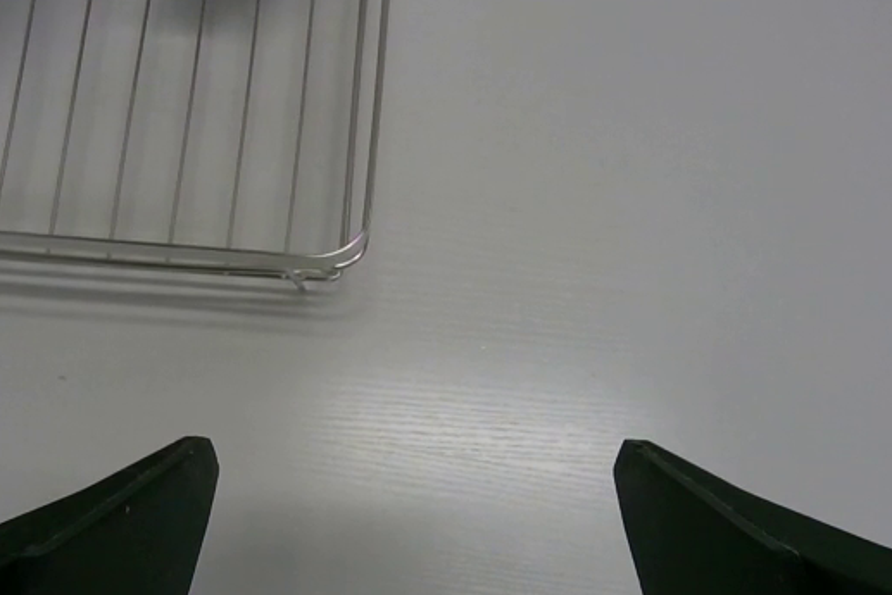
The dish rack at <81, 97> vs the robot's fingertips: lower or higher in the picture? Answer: Higher.
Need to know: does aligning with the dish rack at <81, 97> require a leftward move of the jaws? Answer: Yep.
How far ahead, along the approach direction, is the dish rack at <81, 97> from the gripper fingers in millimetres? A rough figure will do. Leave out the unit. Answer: 279
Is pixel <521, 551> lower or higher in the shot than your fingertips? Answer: Lower.
